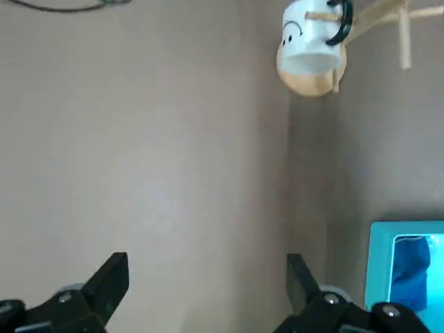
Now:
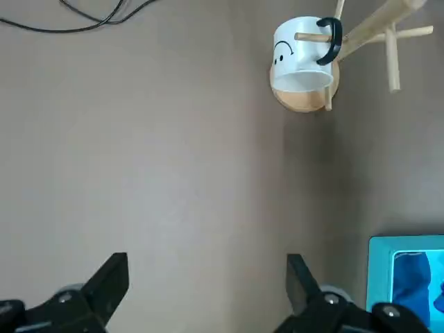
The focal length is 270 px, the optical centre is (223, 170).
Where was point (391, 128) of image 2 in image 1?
[397, 114]
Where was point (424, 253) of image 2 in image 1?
[423, 237]
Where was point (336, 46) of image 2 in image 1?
[346, 26]
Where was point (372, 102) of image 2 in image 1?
[379, 87]
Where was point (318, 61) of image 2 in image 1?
[327, 42]
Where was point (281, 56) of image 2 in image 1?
[290, 37]
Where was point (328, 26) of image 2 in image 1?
[338, 6]
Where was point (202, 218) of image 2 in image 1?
[207, 201]
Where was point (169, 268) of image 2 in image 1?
[173, 250]
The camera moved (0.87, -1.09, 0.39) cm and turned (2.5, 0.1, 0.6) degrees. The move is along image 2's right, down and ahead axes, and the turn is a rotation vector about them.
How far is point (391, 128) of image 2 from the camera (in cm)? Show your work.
In image 1: (397, 114)
Lens distortion: small
With the camera's turn undone = (397, 114) rotated by (-2.5, -0.1, -0.6) degrees = (394, 124)
Disparity in y = 124 - 128 = -4 px, too small to triangulate
Depth by eye ≈ 60.8 cm
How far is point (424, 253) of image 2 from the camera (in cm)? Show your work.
In image 1: (423, 237)
Lens distortion: small
With the camera's turn undone = (423, 237) rotated by (-2.5, -0.1, -0.6) degrees = (425, 247)
Disparity in y = 247 - 253 = -6 px, too small to triangulate
Depth by eye ≈ 59.4 cm
